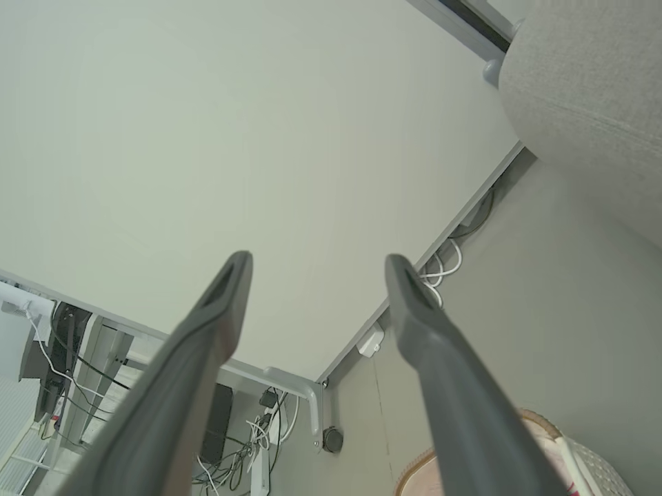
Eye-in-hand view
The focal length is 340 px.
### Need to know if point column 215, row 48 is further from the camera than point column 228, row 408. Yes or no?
No

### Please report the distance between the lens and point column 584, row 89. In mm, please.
271

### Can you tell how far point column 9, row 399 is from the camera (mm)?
2089

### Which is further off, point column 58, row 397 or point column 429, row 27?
point column 58, row 397

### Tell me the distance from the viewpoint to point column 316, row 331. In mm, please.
977

